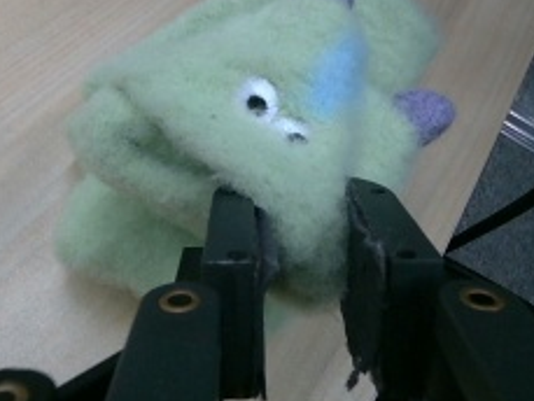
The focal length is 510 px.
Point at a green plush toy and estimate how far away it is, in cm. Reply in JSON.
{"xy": [260, 103], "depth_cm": 9.5}
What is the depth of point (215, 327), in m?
0.063
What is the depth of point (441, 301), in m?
0.068
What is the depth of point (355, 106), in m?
0.100
